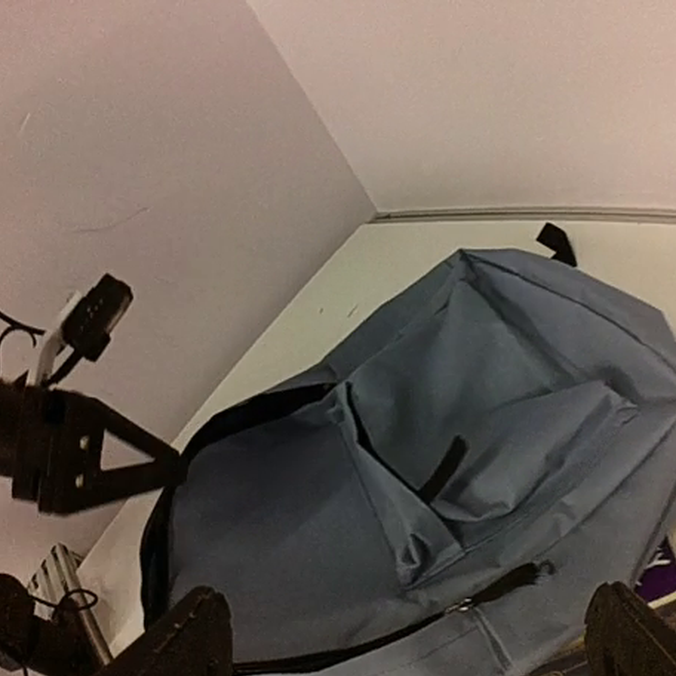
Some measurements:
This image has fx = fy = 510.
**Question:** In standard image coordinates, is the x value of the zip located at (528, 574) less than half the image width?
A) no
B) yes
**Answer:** A

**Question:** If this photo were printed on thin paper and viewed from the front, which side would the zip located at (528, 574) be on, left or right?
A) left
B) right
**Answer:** B

